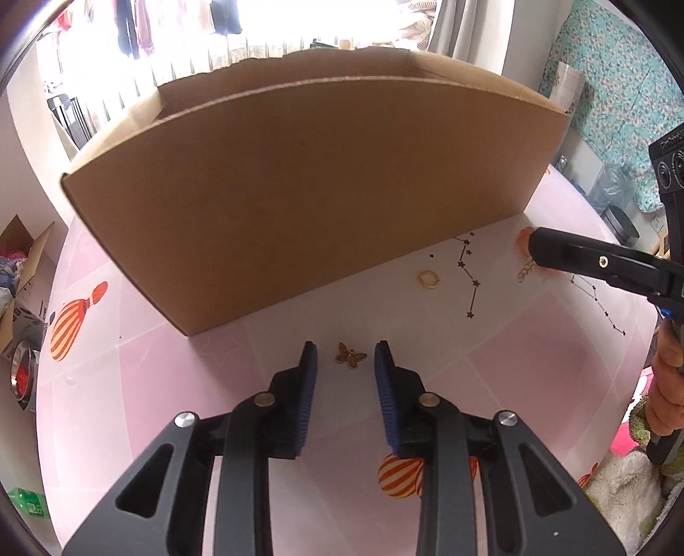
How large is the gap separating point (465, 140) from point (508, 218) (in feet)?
0.456

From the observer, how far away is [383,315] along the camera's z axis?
149 mm

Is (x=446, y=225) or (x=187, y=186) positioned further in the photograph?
(x=446, y=225)

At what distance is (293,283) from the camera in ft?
0.467

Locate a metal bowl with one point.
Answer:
(22,377)

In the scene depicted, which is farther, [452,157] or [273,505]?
[452,157]

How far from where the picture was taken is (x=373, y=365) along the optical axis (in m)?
0.130

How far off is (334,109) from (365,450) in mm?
140

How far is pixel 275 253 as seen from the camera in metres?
0.117

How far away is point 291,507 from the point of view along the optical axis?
0.090 metres

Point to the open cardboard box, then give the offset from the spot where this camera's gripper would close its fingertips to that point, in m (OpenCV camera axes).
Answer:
[299,205], offset (-0.017, -0.068, -0.030)

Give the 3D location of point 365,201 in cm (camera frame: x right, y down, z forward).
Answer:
(1.0, -3.9, 11.5)

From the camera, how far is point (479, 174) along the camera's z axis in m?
0.132

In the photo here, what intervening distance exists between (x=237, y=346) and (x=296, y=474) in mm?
76

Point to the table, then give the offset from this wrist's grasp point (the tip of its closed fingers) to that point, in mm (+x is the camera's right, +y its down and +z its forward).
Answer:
[535,355], offset (124, 8, 2)

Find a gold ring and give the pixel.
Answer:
(428,279)

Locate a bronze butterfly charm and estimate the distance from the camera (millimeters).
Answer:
[352, 355], 135 millimeters

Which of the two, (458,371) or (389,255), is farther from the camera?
(389,255)

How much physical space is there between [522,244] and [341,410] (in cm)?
19.5

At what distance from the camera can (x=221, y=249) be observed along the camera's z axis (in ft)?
0.327

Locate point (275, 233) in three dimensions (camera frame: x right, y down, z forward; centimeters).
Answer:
(-2.8, -2.3, 10.7)

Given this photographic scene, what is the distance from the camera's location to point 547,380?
122 mm
